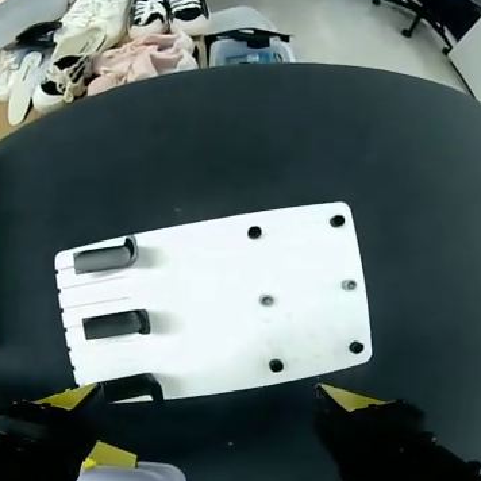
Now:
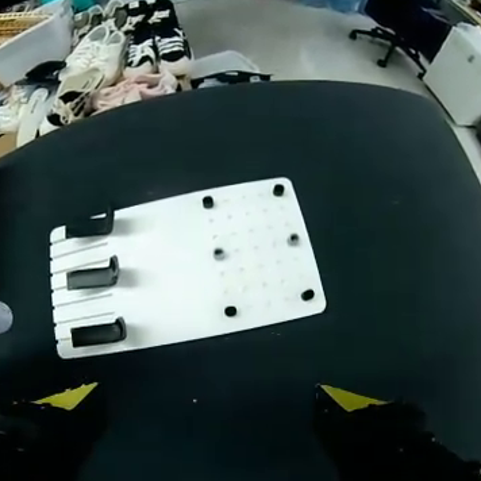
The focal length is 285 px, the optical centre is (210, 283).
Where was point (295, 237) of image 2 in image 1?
[352, 283]
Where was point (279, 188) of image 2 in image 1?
[337, 219]
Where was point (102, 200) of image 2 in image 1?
[117, 215]
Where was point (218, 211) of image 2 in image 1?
[264, 244]
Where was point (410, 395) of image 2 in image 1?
[426, 430]
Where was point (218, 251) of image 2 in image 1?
[266, 298]
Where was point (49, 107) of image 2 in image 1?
[43, 74]
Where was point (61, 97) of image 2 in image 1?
[56, 63]
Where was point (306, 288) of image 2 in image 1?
[355, 340]
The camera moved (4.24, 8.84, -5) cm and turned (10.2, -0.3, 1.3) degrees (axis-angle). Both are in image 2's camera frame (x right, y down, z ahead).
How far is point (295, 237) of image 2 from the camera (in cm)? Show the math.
Match in image 1: (352, 283)
Lens distortion: too large to triangulate
Depth by eye ≈ 28.9 cm
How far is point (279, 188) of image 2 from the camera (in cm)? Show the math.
Match in image 1: (337, 219)
Lens distortion: too large to triangulate
Depth by eye ≈ 29.8 cm
